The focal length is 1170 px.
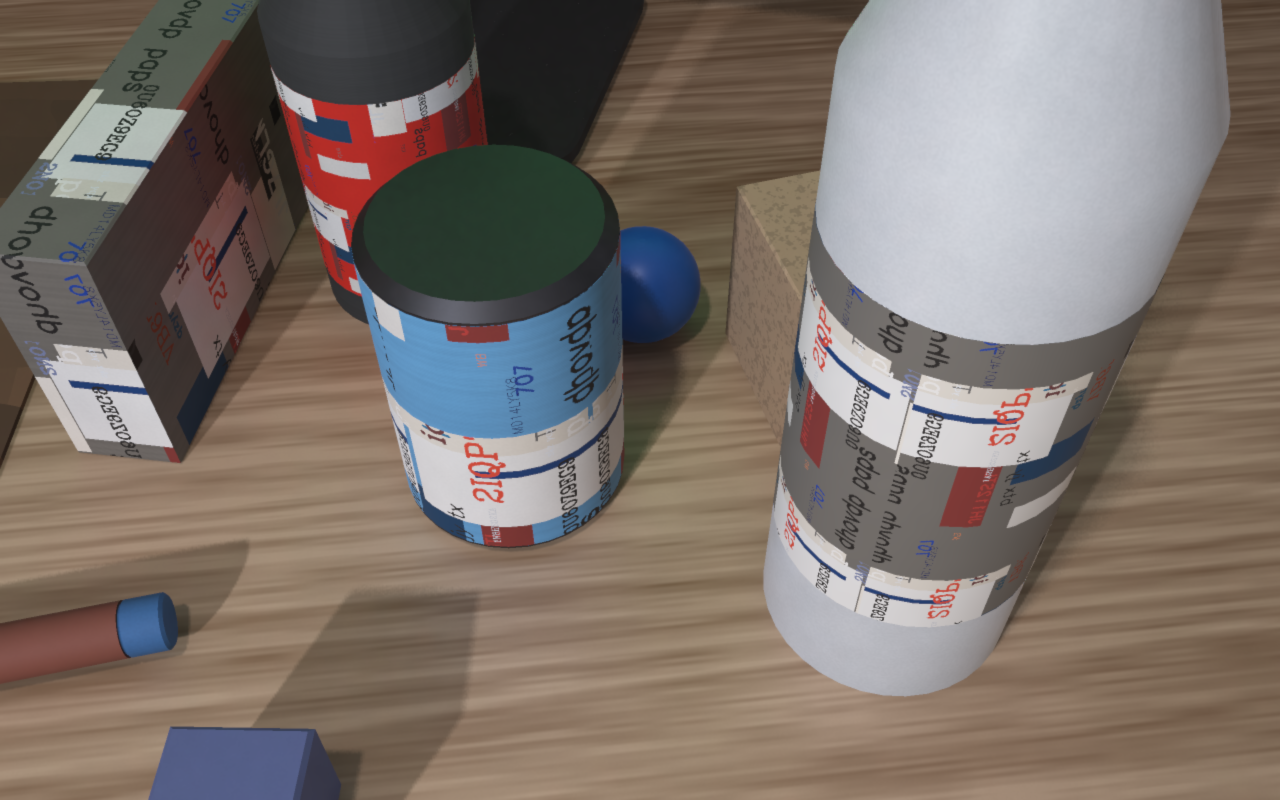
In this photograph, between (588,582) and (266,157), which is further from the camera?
(266,157)

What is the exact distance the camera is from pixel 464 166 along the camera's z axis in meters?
0.337

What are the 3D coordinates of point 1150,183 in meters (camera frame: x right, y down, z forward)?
(0.091, -0.038, 0.208)

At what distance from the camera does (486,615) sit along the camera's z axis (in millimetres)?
366

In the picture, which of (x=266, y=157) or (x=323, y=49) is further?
(x=266, y=157)

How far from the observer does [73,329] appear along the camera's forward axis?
35.8 centimetres

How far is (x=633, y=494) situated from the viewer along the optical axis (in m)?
0.396

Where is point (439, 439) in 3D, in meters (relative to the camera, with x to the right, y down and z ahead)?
(-0.058, 0.011, 0.341)

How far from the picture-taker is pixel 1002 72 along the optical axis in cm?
20.1

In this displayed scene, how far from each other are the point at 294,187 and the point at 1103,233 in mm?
352

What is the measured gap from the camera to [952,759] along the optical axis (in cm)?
33.4

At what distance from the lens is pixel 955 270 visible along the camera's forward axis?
0.224m

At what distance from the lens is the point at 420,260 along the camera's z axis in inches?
12.22

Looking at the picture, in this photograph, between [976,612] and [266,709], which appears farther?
[266,709]

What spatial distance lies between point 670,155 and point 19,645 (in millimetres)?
319

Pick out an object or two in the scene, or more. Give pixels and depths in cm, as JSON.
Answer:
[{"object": "ball", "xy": [656, 284], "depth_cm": 41.2}]

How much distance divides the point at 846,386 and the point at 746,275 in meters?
0.143
